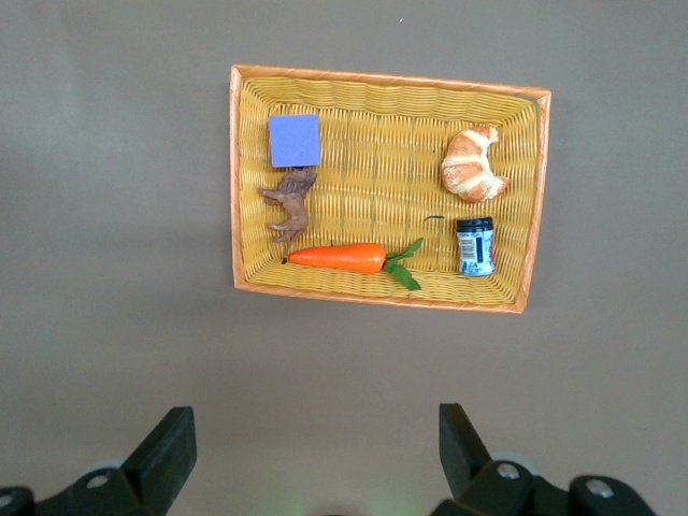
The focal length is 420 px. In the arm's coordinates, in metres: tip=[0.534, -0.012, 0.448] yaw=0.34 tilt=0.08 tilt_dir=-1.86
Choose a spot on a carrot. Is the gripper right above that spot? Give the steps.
Carrot: pixel (369, 258)
Going straight down, the gripper lands at: (350, 246)
Gap right in the image ≈ 0.025 m
Gap up in the image ≈ -0.015 m
Image right, in the arm's axes = (cos(yaw), sin(yaw)) = (cos(0.34), sin(0.34)) = (0.943, 0.333)
Image up, in the arm's axes = (-sin(yaw), cos(yaw)) = (-0.333, 0.943)
Move = gap right × image right + gap up × image up = 0.025 × (0.943, 0.333) + (-0.015) × (-0.333, 0.943) = (0.029, -0.006) m
Goal = tip + move = (0.534, -0.012) + (0.029, -0.006) = (0.563, -0.018) m
Length of the move = √(0.029² + (-0.006)²) = 0.030 m
Lined up (within 0.02 m)? 0.030 ≥ 0.02, so no
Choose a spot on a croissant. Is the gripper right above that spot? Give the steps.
Croissant: pixel (469, 177)
Going straight down, the gripper lands at: (350, 246)
Gap right in the image ≈ 0.154 m
Gap up in the image ≈ 0.092 m
Image right, in the arm's axes = (cos(yaw), sin(yaw)) = (cos(0.34), sin(0.34)) = (0.943, 0.333)
Image up, in the arm's axes = (-sin(yaw), cos(yaw)) = (-0.333, 0.943)
Move = gap right × image right + gap up × image up = 0.154 × (0.943, 0.333) + 0.092 × (-0.333, 0.943) = (0.115, 0.138) m
Goal = tip + move = (0.534, -0.012) + (0.115, 0.138) = (0.649, 0.126) m
Length of the move = √(0.115² + 0.138²) = 0.180 m
Lined up (within 0.02 m)? 0.180 ≥ 0.02, so no
